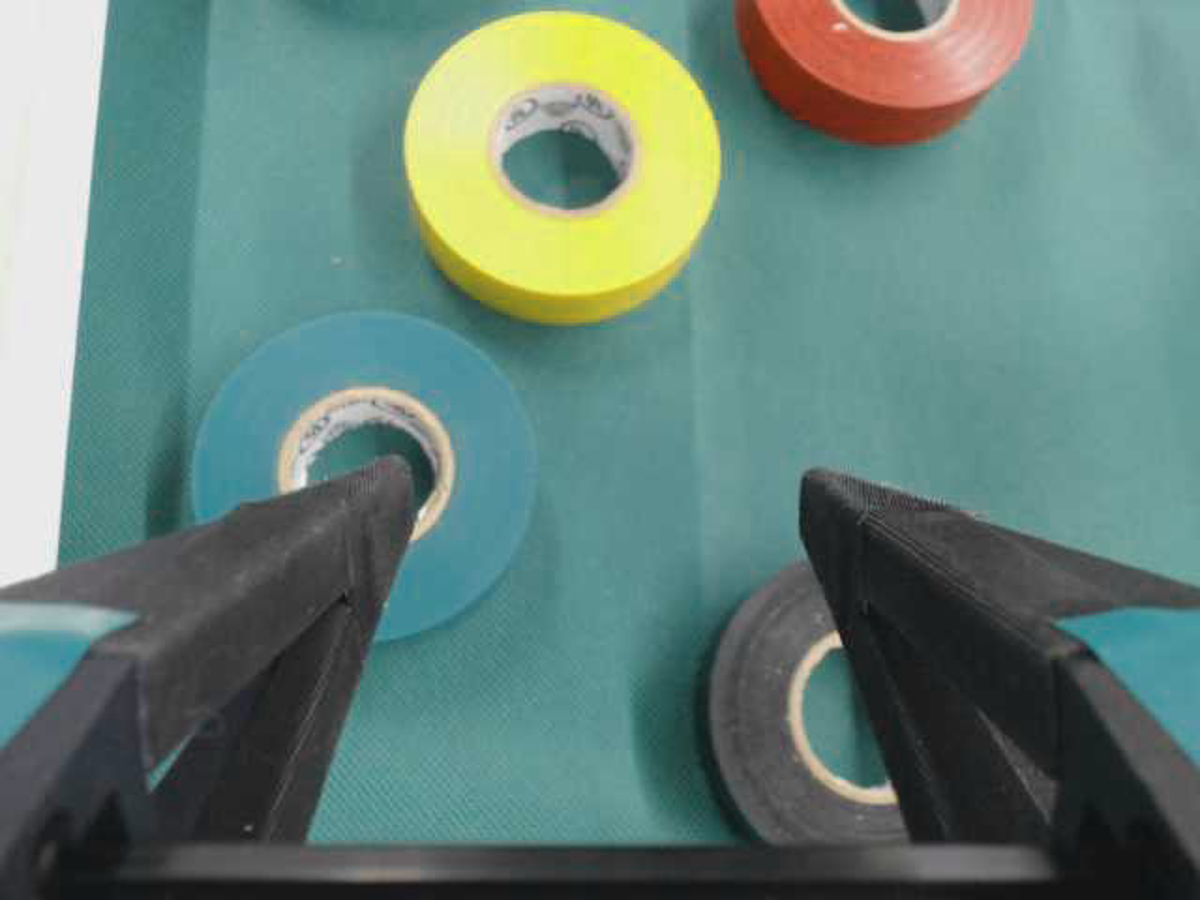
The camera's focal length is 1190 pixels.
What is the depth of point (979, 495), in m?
0.286
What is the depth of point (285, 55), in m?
0.300
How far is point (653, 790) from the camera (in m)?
0.258
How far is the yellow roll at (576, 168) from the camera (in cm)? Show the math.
Actual size ~ 7.3 cm
Edge pixels: (407, 168), (719, 168)
Size in the image = 719 - 407 = 312 px
Distance = focal length * actual size / size in the image = 1190 * 7.3 / 312 = 27.8 cm
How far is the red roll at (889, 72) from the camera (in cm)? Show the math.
Actual size ~ 6.2 cm
Edge pixels: (756, 72), (1005, 72)
Size in the image = 1005 - 756 = 249 px
Distance = focal length * actual size / size in the image = 1190 * 6.2 / 249 = 29.6 cm
